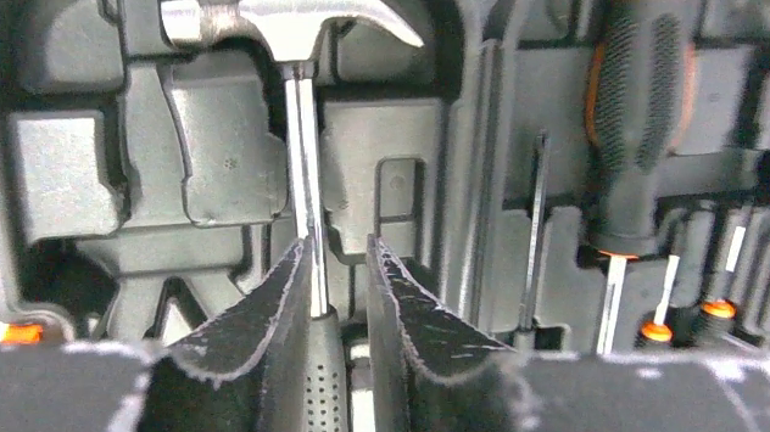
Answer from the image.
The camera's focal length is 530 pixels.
Which arrow key, left or right, moves a cursor on this image from the hammer @ (274, 9) toward the large screwdriver @ (640, 76)?

right

If someone behind the camera can't find the hammer @ (274, 9), should I say check to the right or left of the large screwdriver @ (640, 76)?

left

Pulling a blind down over this picture from the top, which disappears first: the hammer @ (274, 9) or the large screwdriver @ (640, 76)?

the hammer

